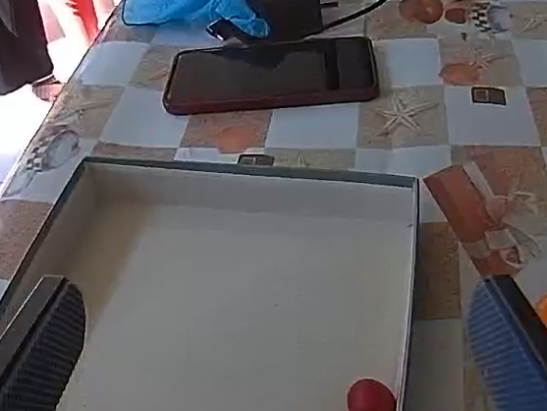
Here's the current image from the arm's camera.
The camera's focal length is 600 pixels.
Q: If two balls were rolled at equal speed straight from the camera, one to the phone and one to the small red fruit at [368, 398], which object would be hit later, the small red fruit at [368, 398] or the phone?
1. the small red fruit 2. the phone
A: 2
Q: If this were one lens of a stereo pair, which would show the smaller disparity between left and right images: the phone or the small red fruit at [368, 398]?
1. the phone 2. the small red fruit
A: 1
